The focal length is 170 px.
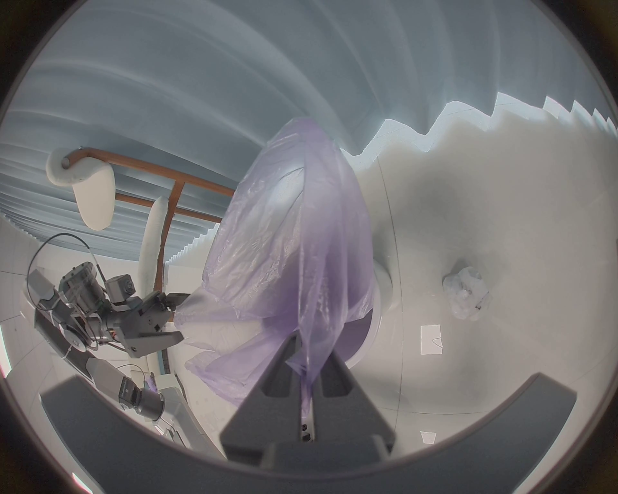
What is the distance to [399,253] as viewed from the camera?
370 millimetres

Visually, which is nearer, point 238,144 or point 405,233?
point 405,233

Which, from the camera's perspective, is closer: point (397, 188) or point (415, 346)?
point (415, 346)

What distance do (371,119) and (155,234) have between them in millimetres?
615

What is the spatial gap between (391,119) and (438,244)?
0.369m

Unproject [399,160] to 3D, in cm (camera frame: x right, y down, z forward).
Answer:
(25.4, -24.2, 38.9)

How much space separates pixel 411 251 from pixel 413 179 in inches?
7.30

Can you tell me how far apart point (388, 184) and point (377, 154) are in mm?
109

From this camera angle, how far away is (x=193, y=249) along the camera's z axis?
1329 millimetres

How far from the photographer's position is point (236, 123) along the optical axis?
0.302 m

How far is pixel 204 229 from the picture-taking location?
3.388ft

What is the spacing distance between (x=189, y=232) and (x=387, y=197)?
1.244 m

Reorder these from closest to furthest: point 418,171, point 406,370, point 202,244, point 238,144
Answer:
1. point 406,370
2. point 418,171
3. point 238,144
4. point 202,244

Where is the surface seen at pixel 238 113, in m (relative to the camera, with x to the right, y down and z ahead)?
(-0.155, -0.301, 0.291)

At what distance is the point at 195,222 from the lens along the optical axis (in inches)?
34.91

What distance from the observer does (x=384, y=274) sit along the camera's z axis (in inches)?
14.72

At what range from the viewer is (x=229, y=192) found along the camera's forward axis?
489 mm

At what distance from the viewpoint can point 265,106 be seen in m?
0.313

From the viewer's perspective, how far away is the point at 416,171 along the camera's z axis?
35.9 centimetres

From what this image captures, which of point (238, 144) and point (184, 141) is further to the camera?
point (238, 144)

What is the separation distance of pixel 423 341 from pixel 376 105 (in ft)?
1.946

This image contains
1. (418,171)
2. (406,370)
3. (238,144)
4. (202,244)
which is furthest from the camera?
(202,244)

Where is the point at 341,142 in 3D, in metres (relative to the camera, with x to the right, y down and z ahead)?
(0.097, -0.300, 0.419)
